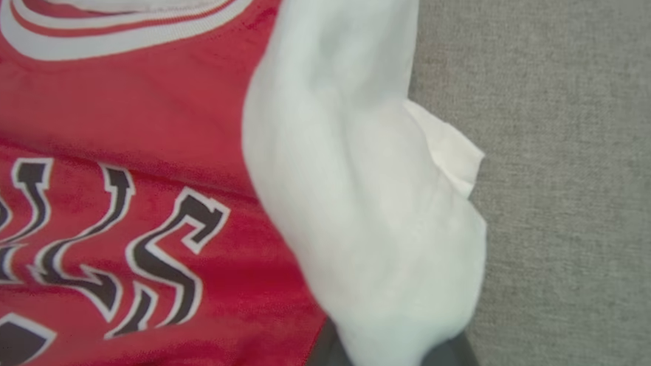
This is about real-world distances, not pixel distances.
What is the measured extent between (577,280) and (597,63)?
8.4 cm

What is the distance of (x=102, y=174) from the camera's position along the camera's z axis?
0.139 metres

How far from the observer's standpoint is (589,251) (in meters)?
0.099

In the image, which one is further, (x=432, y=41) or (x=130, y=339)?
(x=432, y=41)

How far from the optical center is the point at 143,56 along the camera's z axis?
150mm

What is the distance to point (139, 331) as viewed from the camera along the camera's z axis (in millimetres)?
112

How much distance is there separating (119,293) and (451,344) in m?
0.105

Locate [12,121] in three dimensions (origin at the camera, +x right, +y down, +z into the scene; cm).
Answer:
(-11.2, -2.2, 14.5)

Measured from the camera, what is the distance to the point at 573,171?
11.0 cm

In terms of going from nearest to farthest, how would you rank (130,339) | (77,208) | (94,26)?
(130,339) → (77,208) → (94,26)

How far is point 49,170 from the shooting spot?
0.467ft

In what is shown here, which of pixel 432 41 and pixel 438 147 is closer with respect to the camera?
pixel 438 147

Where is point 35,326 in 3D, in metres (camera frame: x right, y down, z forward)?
(-0.092, 0.046, 0.123)

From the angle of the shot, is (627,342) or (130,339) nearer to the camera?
(627,342)

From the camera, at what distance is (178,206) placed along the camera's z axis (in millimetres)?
128

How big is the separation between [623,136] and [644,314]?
0.060 meters

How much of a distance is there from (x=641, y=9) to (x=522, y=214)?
0.108m

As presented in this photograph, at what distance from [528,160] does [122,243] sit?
13.4cm

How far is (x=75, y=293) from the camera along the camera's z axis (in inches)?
4.92

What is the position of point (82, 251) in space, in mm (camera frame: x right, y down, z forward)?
(-76, 22, 123)

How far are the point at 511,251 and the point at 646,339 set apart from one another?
0.146 feet

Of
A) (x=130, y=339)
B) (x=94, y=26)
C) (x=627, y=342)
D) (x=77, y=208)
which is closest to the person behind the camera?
(x=627, y=342)

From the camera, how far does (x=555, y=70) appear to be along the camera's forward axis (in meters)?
0.127
